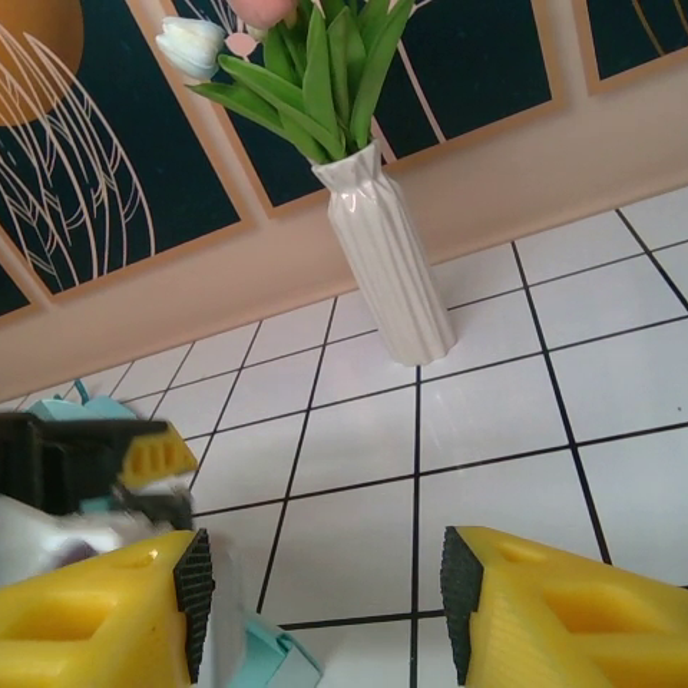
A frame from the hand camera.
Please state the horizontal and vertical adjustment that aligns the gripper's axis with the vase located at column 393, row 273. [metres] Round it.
Right 0.06 metres and down 0.07 metres.
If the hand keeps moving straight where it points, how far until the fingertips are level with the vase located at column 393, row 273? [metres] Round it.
0.34 metres.
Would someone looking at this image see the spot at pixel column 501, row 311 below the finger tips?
No.
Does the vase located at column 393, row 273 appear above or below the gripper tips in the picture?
Above.
